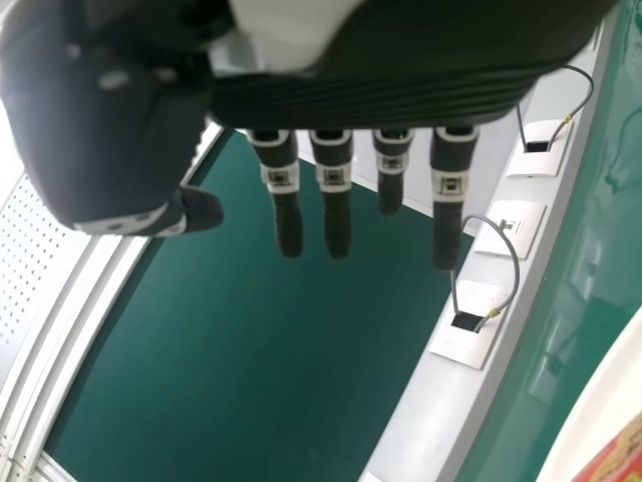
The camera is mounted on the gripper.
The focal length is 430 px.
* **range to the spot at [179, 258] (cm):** 52.5
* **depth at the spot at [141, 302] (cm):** 51.2
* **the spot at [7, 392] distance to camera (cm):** 49.1
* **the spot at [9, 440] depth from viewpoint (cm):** 47.1
